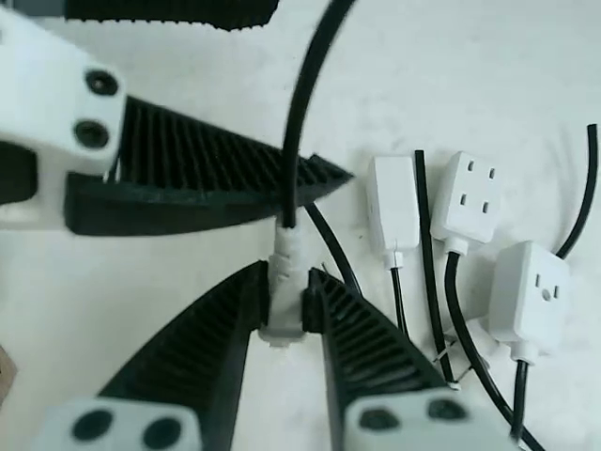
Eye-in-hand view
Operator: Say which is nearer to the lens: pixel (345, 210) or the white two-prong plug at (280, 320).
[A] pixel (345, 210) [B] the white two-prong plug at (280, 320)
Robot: [B] the white two-prong plug at (280, 320)
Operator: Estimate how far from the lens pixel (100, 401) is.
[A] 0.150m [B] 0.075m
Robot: [B] 0.075m
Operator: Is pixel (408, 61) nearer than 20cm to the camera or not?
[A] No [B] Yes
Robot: [A] No
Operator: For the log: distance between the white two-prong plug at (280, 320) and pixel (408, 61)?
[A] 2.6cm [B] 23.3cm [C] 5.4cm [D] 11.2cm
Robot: [B] 23.3cm
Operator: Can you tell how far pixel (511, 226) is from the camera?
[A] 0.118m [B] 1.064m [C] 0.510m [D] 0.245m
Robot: [D] 0.245m
